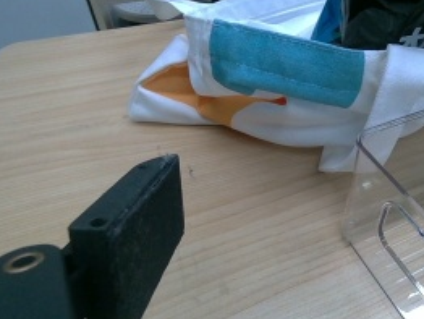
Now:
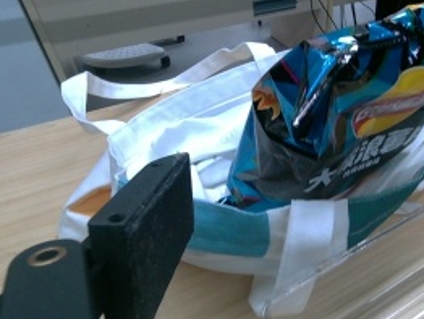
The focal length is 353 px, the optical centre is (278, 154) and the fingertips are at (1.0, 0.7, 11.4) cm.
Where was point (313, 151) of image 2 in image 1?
out of view
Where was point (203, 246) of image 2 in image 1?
[291, 89]
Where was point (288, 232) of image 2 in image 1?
[385, 73]
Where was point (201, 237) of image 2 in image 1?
[292, 77]
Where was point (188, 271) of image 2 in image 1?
[256, 148]
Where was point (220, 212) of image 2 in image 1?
[316, 50]
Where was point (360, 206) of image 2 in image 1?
out of view
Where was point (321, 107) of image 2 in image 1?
out of view
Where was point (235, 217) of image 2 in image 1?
[331, 55]
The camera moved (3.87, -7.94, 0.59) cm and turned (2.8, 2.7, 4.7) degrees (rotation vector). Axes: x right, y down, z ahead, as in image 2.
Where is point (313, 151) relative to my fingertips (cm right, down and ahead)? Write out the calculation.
Same point in image 1: out of view, so can't triangulate
Estimated depth ≈ 18.8 cm
Right of the camera = (x - centre x) * depth / focal length = (313 - 278) * 18.8 / 353 = 1.9 cm
Down from the camera = (y - centre y) * depth / focal length = (151 - 154) * 18.8 / 353 = -0.2 cm
From the fingertips = (right, down, depth) - fingertips = (1.9, -0.2, 18.8) - (1.0, 0.7, 11.4) = (0.9, -0.9, 7.4) cm
Between the fingers? no
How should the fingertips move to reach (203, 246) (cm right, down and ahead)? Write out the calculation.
Same point in image 1: (291, 89)
Lens distortion: small
Without the rotation = (291, 89) rotated by (-2.8, -2.7, -4.7) degrees = (270, 107)
Shift in y = 107 - 246 = -139 px
Pixels from centre = 107 - 154 = -47 px
Depth = (focal length * move down - pixels from centre * move ahead) / shift = (353 * (-7.94) - (-47) * 0.59) / (-139) = (-2802.82 - (-27.73)) / (-139) = -2775.09 / (-139) = 20.0 cm
Right of the camera = (x - centre x) * depth / focal length = (203 - 278) * 20.0 / 353 = -4.2 cm
Down from the camera = (y - centre y) * depth / focal length = (246 - 154) * 20.0 / 353 = 5.2 cm
From the fingertips = (right, down, depth) - fingertips = (-4.2, 5.2, 20.0) - (1.0, 0.7, 11.4) = (-5.2, 4.5, 8.6) cm
Between the fingers? no
